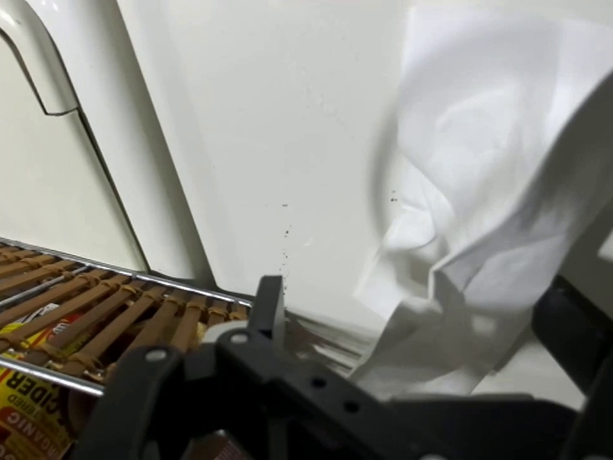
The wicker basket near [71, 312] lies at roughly 24.2 centimetres from the camera.
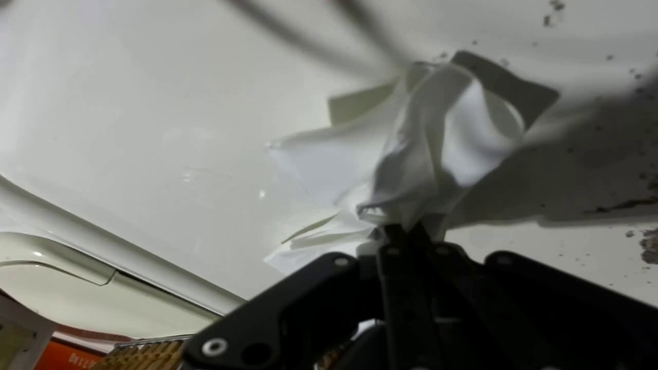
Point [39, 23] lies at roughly 12.1 centimetres from the camera.
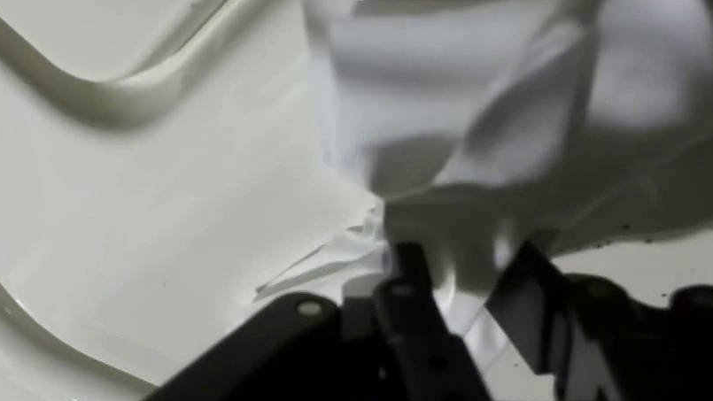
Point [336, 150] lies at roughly 15.0 centimetres from the camera.
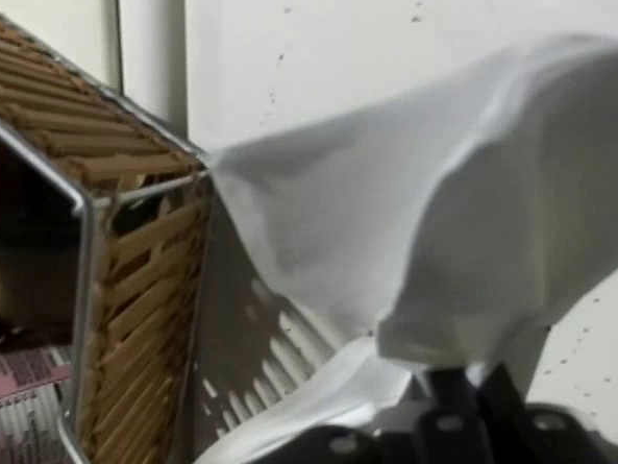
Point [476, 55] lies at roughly 22.9 centimetres from the camera.
